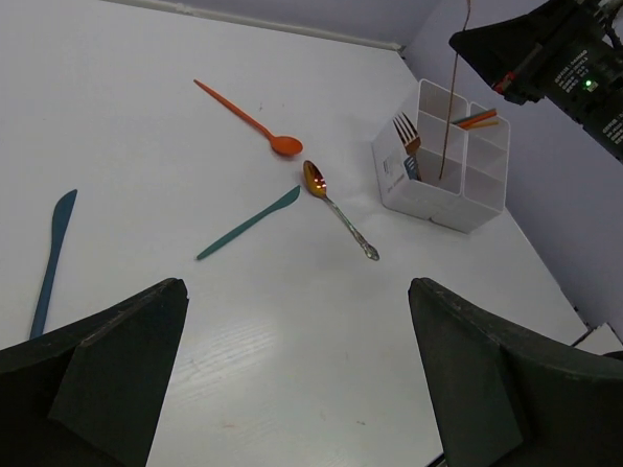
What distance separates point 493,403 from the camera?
3.22 inches

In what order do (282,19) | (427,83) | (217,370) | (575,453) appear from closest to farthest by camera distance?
(575,453) < (217,370) < (427,83) < (282,19)

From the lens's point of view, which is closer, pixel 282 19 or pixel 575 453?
pixel 575 453

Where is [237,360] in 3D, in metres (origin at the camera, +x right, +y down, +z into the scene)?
(-0.071, 0.122, 0.391)

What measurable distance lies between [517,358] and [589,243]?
2.697 ft

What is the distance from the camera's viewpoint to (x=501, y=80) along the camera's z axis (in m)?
0.38

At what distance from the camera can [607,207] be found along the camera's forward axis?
71.3 centimetres

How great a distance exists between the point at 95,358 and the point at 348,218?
0.49 meters

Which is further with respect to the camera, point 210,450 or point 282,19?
point 282,19

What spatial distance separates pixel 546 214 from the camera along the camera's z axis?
79.6 cm

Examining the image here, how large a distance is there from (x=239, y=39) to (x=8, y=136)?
0.39 m

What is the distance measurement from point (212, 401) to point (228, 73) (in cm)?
46.2

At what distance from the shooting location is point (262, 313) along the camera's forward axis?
430mm

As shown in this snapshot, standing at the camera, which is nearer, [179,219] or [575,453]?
[575,453]

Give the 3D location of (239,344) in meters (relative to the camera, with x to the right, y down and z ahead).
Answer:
(-0.070, 0.109, 0.401)

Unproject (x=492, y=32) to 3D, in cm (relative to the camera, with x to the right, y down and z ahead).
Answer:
(17.3, -19.1, 38.8)

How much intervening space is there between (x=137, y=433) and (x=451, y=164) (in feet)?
1.91

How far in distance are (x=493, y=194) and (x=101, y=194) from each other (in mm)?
553

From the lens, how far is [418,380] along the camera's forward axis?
0.48 metres

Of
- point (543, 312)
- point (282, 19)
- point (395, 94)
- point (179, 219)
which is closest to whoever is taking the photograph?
point (179, 219)

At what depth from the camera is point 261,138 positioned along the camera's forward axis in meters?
0.57

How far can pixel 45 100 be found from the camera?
0.44m

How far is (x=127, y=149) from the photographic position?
455 mm
